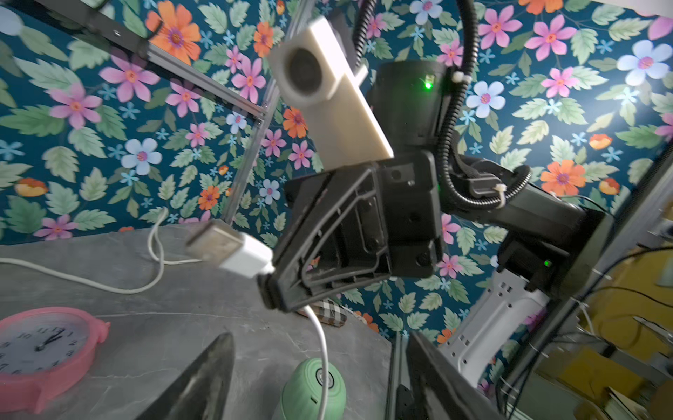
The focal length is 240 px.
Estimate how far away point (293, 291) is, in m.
0.095
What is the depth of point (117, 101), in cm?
46.9
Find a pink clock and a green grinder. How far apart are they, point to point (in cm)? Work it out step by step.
Pink clock: pixel (50, 338), depth ≈ 29.2 cm
Green grinder: pixel (298, 406), depth ≈ 29.8 cm
Difference across the image ≈ 32.0 cm
Depth difference = 29.8 - 29.2 = 0.6 cm
Straight-line distance = √(difference across the image² + depth difference²) = √(32.0² + 0.6²) = 32.0 cm
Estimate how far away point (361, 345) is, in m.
0.611
